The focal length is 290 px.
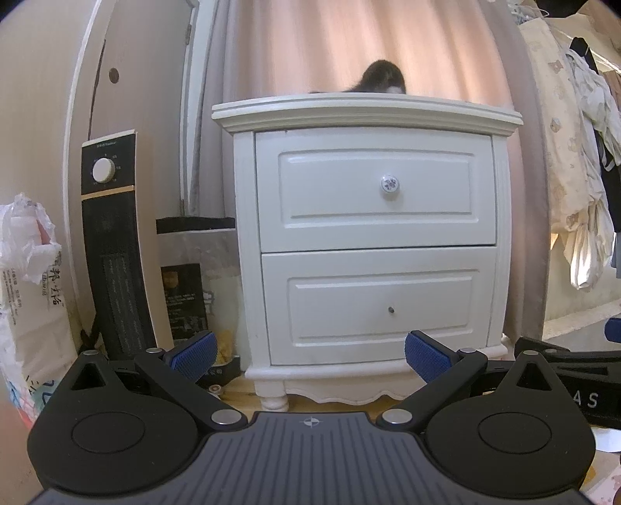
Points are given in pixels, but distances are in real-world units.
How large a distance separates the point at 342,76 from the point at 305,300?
31.76 inches

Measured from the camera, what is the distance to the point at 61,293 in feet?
1.015

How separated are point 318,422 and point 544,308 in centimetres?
122.1

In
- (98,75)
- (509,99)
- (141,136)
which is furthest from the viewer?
(509,99)

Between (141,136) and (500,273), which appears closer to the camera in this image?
(141,136)

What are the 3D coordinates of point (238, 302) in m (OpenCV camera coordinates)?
(-0.166, 0.091, 0.657)

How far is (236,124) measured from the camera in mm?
396

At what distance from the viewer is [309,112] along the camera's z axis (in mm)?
385

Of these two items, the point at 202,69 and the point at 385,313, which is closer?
the point at 385,313

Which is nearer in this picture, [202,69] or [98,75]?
[98,75]

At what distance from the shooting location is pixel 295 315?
0.461 meters

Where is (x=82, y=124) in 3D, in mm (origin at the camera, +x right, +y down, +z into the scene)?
(-470, -285, 412)

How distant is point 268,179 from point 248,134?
0.080 meters

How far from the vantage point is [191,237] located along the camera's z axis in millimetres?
556

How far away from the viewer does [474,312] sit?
451mm

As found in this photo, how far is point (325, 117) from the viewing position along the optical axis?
393 millimetres

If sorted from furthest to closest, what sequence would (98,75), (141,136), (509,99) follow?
(509,99), (98,75), (141,136)

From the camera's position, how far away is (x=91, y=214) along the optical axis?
1.170 ft

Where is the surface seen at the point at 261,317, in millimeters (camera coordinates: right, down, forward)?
(-80, 89, 463)

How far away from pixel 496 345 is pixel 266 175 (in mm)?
518

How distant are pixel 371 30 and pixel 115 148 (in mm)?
935

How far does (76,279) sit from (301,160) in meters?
0.481

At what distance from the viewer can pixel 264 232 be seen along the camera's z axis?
1.457ft
